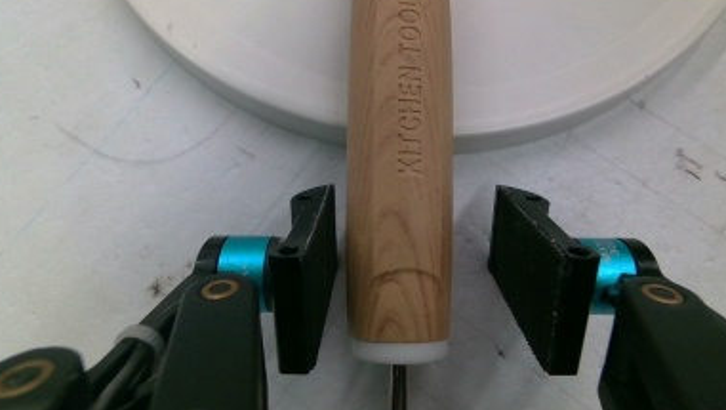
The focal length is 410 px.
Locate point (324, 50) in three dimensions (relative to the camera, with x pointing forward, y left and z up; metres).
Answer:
(0.106, 0.010, 0.040)

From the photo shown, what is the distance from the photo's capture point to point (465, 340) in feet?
0.338

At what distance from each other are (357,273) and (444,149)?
0.028 meters

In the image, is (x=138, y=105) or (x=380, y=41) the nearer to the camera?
(x=380, y=41)

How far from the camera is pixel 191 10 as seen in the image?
109mm

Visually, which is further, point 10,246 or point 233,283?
point 10,246

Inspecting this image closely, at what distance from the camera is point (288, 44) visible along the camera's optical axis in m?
0.107

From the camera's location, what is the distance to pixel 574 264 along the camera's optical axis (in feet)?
0.200

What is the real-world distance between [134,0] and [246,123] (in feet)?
0.141

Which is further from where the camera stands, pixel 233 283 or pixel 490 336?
pixel 490 336

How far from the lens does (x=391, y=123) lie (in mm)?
74

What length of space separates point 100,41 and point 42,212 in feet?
0.173

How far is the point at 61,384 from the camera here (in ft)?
0.158

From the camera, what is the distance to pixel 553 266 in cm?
6.4

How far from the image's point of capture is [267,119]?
11.5cm

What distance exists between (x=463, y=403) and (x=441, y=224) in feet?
0.174

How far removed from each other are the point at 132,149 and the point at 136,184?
1.0 cm

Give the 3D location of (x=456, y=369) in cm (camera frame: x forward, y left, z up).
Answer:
(10.2, -2.3, -4.1)

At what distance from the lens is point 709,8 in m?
0.107

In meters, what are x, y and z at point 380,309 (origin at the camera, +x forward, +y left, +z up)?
(0.071, -0.003, -0.018)

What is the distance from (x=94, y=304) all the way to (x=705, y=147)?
170 mm
